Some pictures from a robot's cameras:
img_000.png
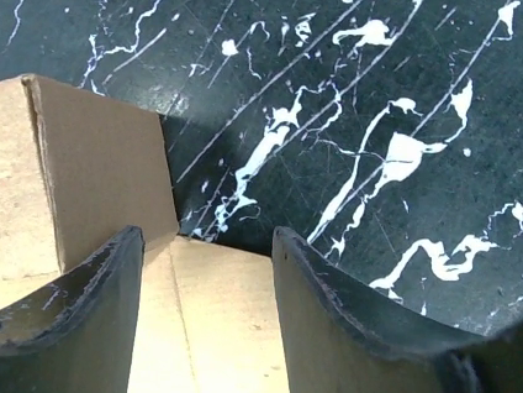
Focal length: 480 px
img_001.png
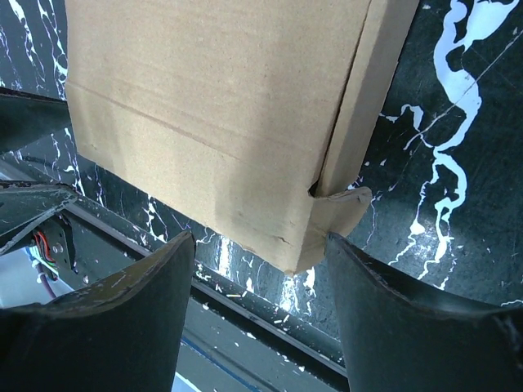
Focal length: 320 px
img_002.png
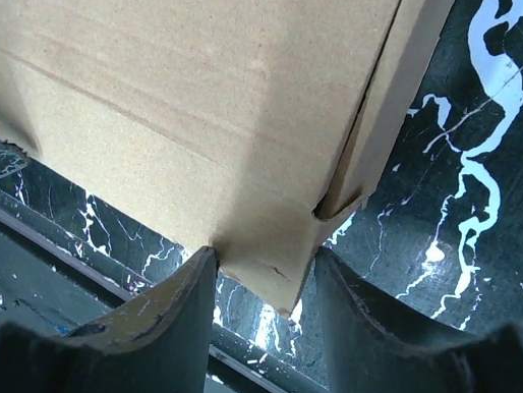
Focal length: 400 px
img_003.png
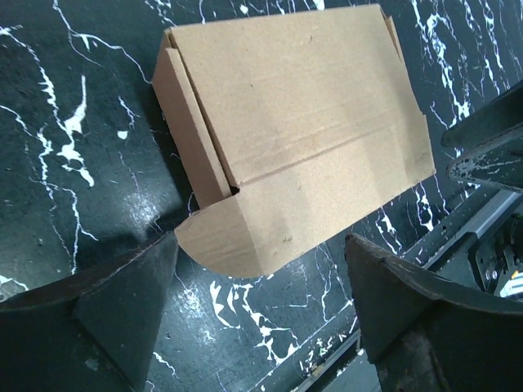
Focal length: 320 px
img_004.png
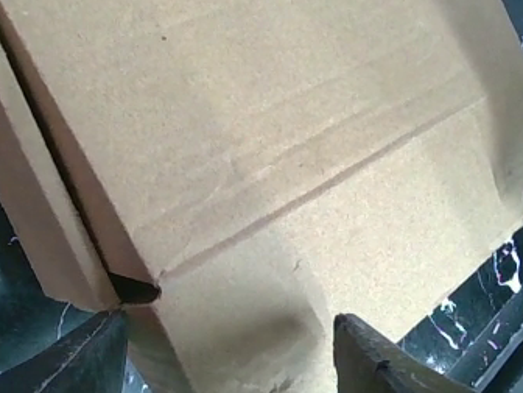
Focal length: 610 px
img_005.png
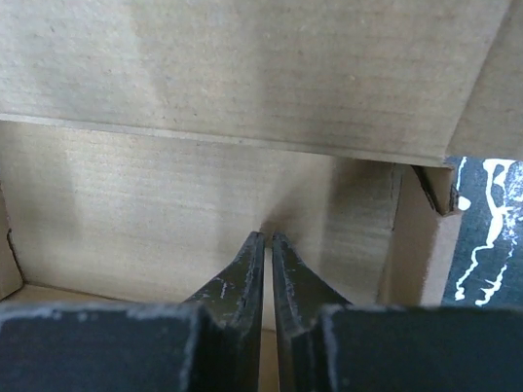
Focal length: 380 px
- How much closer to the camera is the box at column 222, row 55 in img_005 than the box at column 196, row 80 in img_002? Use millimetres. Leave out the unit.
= 45
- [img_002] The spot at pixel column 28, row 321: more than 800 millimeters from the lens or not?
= no
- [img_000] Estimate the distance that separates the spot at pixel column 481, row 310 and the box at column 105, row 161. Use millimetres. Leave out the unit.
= 148
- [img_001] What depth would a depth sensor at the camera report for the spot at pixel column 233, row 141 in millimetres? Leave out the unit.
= 141
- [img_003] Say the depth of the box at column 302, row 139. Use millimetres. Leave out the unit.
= 190
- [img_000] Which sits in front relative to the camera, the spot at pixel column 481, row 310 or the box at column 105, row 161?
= box at column 105, row 161
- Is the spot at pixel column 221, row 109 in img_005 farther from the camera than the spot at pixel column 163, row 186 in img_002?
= no
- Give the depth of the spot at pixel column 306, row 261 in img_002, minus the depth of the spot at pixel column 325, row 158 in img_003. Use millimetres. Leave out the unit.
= -70
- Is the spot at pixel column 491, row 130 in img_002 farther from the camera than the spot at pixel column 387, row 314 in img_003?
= yes
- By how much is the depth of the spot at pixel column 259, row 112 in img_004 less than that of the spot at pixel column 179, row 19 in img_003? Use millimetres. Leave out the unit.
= 60
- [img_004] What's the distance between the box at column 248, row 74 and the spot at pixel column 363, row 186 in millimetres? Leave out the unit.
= 44
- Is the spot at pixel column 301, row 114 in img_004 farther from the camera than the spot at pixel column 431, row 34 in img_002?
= yes
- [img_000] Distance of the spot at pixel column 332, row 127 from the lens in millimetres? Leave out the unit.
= 191
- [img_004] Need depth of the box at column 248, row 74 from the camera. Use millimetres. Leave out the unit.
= 157
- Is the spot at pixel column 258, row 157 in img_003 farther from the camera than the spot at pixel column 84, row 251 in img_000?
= yes
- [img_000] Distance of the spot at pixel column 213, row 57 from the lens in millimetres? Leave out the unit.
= 195
